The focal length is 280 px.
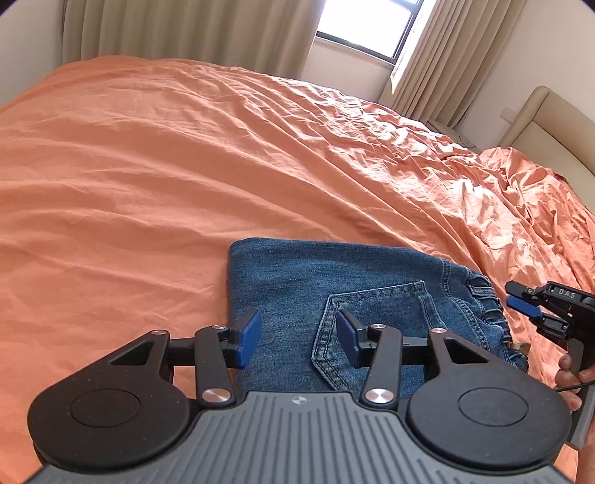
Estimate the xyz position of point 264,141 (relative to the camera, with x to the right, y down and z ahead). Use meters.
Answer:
(-0.058, -0.182, 0.443)

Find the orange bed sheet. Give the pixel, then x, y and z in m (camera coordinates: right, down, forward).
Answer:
(149,168), at (-0.189, -0.103, 0.305)

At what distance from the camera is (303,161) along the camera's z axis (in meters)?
0.43

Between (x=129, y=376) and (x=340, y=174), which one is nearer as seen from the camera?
(x=129, y=376)

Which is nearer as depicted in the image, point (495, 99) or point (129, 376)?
point (129, 376)

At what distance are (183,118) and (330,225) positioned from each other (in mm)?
319

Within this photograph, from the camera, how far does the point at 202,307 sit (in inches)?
8.93

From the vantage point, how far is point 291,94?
0.66 metres

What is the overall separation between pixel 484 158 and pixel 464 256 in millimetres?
921

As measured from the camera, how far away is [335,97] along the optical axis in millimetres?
780

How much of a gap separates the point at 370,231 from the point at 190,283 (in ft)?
0.80

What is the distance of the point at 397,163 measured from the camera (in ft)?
1.88

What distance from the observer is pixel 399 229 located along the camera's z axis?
401 mm

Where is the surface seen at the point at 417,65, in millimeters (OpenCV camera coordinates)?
(664, -1034, 1207)

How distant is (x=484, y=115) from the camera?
4.493ft

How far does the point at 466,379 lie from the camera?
0.06 meters

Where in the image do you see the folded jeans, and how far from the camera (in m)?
[335,283], 0.249 m

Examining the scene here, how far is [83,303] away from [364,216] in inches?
13.52

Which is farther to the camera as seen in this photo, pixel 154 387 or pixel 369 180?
pixel 369 180
